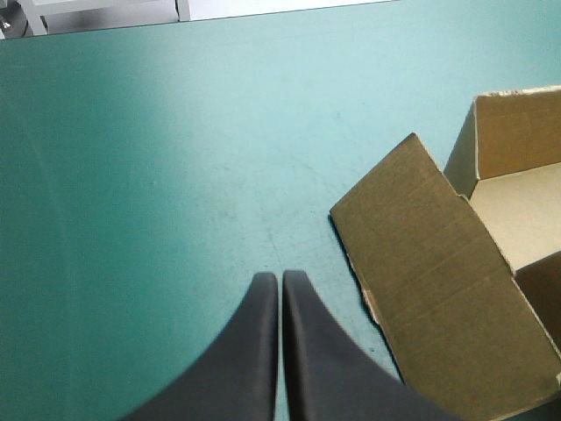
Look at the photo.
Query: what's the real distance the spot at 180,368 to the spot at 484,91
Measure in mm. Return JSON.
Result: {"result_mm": 416}
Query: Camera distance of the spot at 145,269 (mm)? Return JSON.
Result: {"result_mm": 342}
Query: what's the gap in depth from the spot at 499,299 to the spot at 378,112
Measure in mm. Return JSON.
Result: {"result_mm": 219}
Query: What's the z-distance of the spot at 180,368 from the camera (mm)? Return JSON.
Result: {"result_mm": 296}
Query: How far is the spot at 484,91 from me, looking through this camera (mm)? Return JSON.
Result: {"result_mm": 481}
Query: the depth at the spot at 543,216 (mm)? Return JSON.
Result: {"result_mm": 375}
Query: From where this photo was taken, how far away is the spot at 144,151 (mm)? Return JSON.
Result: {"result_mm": 420}
